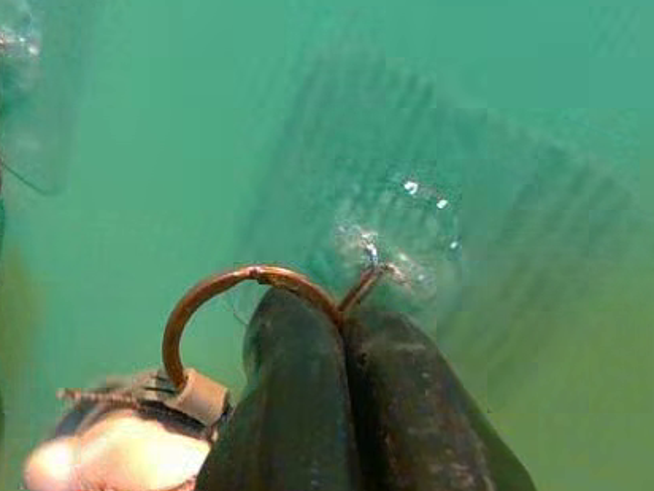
**Question:** Distance between the spot at pixel column 615, row 251 and the spot at pixel column 448, row 388 please
[cm] A rough figure will do.
**Answer:** 4

**Question:** For this image, determine the depth of the spot at pixel column 437, row 48. [cm] A rough figure will do.
**Answer:** 11

**Question:** Would you say the spot at pixel column 448, row 388 or the spot at pixel column 645, row 243 is farther from the camera?
**Answer:** spot at pixel column 645, row 243

**Question:** From this vantage point, how far off is the spot at pixel column 615, row 251, in cm? A rough figure will do.
**Answer:** 10

**Question:** The spot at pixel column 261, row 259 nearer to the lens than the spot at pixel column 143, row 483? Reply YES or NO.
**Answer:** NO.

